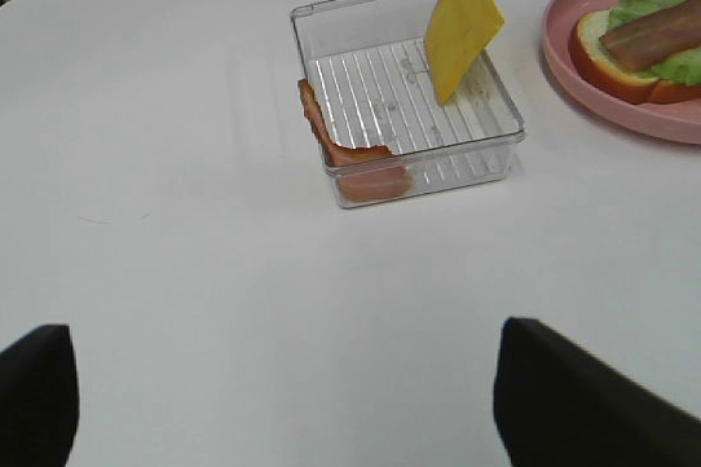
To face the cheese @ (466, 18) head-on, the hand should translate 0.142 meters to the right and 0.027 meters up.
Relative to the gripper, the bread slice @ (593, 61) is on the right.
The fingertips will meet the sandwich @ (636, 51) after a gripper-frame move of 0.258 meters to the right, 0.007 meters up and 0.364 meters forward.
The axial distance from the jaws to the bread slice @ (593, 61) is 0.378 meters.
